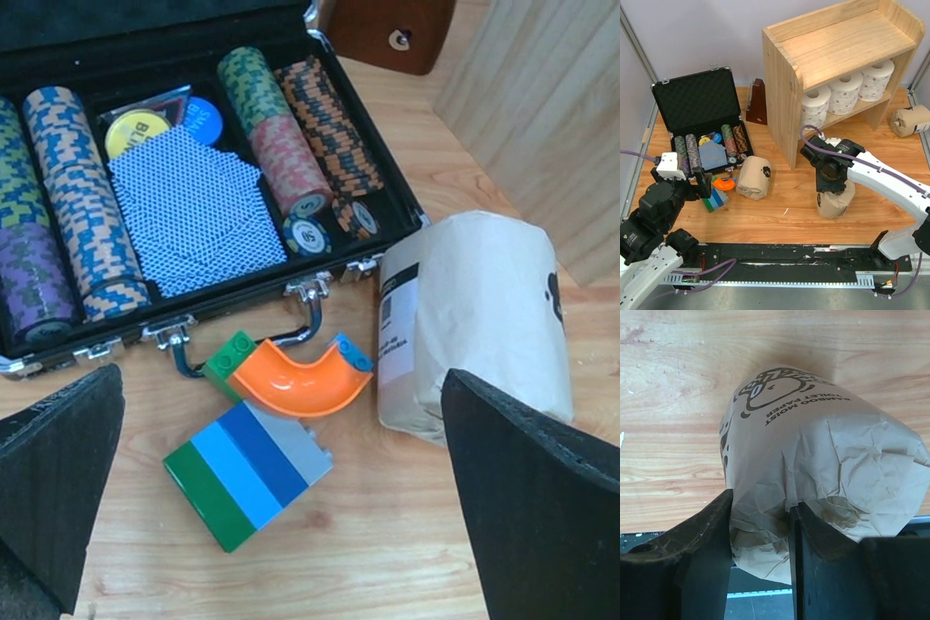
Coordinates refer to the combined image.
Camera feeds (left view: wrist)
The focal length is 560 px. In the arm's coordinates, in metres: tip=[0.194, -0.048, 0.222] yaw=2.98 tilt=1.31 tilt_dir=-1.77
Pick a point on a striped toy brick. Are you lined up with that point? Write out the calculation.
Striped toy brick: at (247, 472)
Going straight down, the gripper lands at: (239, 477)
Error right in the picture ≈ 0.003 m
Error up in the picture ≈ 0.004 m
Picture right, in the arm's axes = (cos(yaw), sin(yaw)) = (cos(2.98), sin(2.98)) = (-0.987, 0.161)
Picture up, in the arm's axes = (-sin(yaw), cos(yaw)) = (-0.161, -0.987)
Move = error right * picture right + error up * picture up = 0.003 * (-0.987, 0.161) + 0.004 * (-0.161, -0.987) = (-0.004, -0.003) m
New position = tip + move = (0.194, -0.048) + (-0.004, -0.003) = (0.190, -0.051) m
Length of the move = sqrt((-0.004)^2 + (-0.003)^2) = 0.005 m
Lined up (within 0.02 m)? 0.005 < 0.02, so yes
